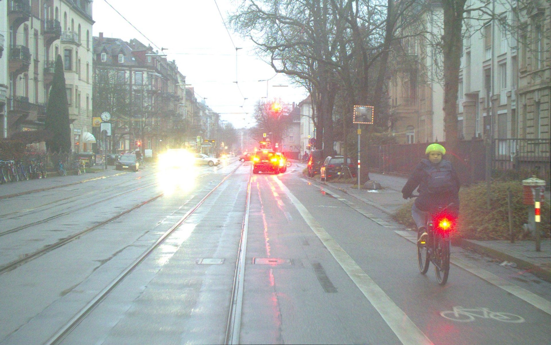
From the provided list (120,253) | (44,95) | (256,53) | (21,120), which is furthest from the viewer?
(44,95)

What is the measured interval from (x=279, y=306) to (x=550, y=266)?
464 cm

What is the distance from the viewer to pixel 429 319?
9351 millimetres

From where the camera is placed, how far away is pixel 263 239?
17.5 m

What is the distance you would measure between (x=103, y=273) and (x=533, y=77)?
44561mm

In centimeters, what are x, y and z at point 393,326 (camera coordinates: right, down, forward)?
(109, 142, 896)

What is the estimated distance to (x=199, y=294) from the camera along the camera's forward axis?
10.8 metres

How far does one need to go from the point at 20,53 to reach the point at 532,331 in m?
64.7

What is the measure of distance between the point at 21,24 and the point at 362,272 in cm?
6242

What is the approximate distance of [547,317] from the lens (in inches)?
382

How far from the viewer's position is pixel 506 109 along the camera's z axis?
2313 inches

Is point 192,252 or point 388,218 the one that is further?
point 388,218

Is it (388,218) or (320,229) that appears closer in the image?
(320,229)

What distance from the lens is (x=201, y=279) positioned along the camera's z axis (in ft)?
39.2

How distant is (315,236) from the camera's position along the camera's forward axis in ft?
60.2

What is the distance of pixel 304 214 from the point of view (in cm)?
2476

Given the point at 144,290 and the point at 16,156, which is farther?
the point at 16,156

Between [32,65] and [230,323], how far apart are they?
2574 inches

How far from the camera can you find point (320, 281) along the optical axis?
1210 cm

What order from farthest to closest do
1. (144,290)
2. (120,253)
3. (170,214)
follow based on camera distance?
(170,214)
(120,253)
(144,290)

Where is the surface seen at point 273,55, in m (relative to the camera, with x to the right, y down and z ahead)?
(-0.03, -7.41, 64.77)

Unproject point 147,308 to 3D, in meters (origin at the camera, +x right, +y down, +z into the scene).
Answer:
(-1.25, 1.37, 9.71)

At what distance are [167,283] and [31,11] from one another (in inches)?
2415
